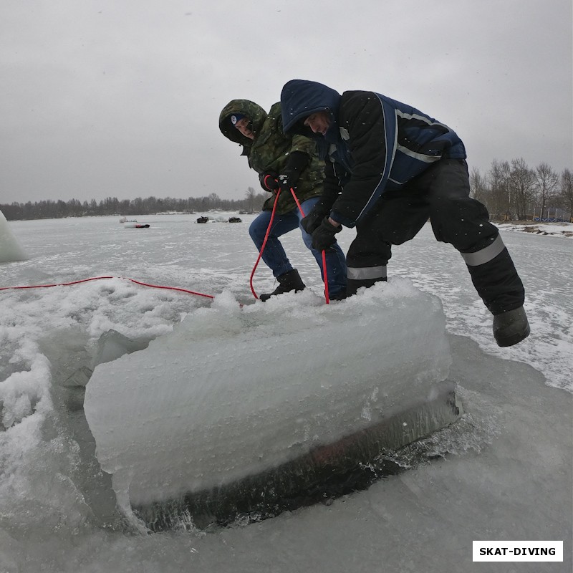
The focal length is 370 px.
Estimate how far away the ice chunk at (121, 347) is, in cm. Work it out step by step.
Edge pixels: (92, 360), (152, 338)
Real size ≈ 28.4 cm
Size in pixels = √((152 - 92)² + (360 - 338)²) = 64 px
Distance = focal length × real size / size in pixels = 370 × 28.4 / 64 = 164.2 cm
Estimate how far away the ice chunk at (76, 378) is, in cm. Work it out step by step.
Edge pixels: (88, 366), (69, 387)
Real size ≈ 12.1 cm
Size in pixels = √((88 - 69)² + (387 - 366)²) = 28 px
Distance = focal length × real size / size in pixels = 370 × 12.1 / 28 = 159.9 cm
